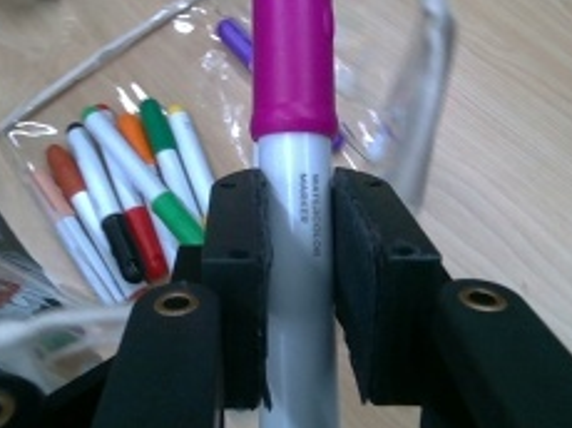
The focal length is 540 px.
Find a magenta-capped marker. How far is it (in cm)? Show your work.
Location: (292, 21)
Endpoints: (254, 26), (332, 26)
Size in the image = 332 − 254 = 78 px
True size ≈ 1.7 cm
Distance = focal length × true size / size in the image = 540 × 1.7 / 78 = 11.8 cm
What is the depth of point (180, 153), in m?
0.365
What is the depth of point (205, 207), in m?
0.343
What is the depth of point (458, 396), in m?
0.066
